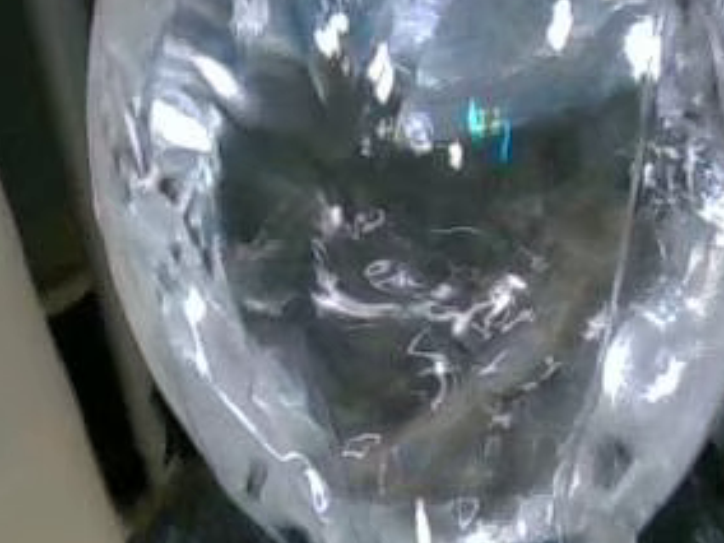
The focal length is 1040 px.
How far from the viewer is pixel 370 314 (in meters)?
0.074

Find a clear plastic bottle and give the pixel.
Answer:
(427,174)

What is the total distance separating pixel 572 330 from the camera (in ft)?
0.235

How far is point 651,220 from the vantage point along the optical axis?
73 mm

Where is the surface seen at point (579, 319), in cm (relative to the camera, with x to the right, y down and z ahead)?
(1.5, 0.3, 7.2)

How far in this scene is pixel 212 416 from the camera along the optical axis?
0.071 m

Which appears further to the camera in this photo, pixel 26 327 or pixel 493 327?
pixel 26 327

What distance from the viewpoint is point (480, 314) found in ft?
0.243

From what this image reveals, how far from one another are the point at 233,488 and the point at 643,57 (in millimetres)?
41

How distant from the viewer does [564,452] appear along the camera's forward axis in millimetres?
67

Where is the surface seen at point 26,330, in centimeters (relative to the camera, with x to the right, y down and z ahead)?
(-24.5, 4.4, 75.9)

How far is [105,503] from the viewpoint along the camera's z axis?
86.8 cm

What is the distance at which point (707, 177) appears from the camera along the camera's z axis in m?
0.074

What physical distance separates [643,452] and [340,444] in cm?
2.0
